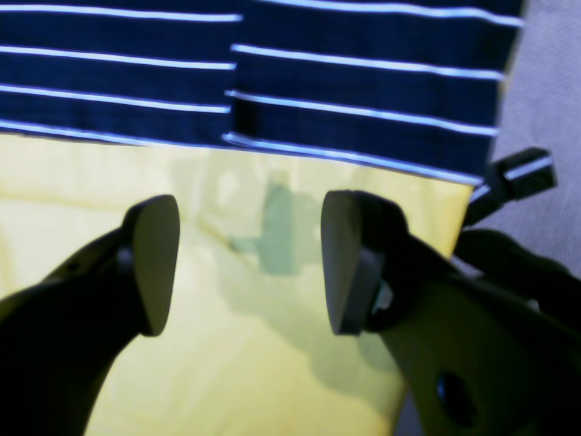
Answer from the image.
> Distance of the spot at pixel 449,75 from the lens? A rough figure will do. Tell me briefly.
About 189 mm.
> What is the true 3D distance from the spot at pixel 183,22 to the T-shirt at 227,79? A rough figure will do. Answer in a sentence.
That's roughly 39 mm.
> Estimate depth: the T-shirt at 227,79. A rough figure will do. Answer in a sentence.
It's about 195 mm away.
> How far are the spot at pixel 449,75 and the spot at pixel 475,83 from each other? A rough figure will do. Tell me briefly.
Straight line: 15 mm.
> Under 400 mm from the camera, the spot at pixel 475,83?
Yep
> Give the depth of the spot at pixel 328,104 relative to the camera. A rough figure will do. Answer in a sentence.
Its depth is about 198 mm.
